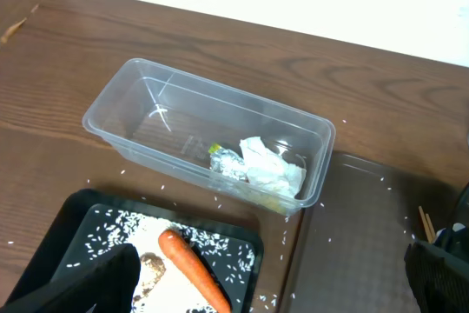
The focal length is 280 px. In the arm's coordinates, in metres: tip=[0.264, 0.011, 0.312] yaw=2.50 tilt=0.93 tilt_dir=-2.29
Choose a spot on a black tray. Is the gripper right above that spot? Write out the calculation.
Black tray: pixel (60, 251)
Going straight down, the gripper lands at: (245, 289)
Error right in the picture ≈ -0.248 m
Error up in the picture ≈ 0.041 m
Picture right, in the arm's axes = (cos(yaw), sin(yaw)) = (cos(2.50), sin(2.50)) = (-0.801, 0.598)
Picture up, in the arm's axes = (-sin(yaw), cos(yaw)) = (-0.598, -0.801)
Move = error right × picture right + error up × picture up = -0.248 × (-0.801, 0.598) + 0.041 × (-0.598, -0.801) = (0.174, -0.181) m
Target = tip + move = (0.264, 0.011) + (0.174, -0.181) = (0.438, -0.170) m
Distance to move = √(0.174² + (-0.181)²) = 0.251 m
Lined up (within 0.02 m)? 0.251 ≥ 0.02, so no
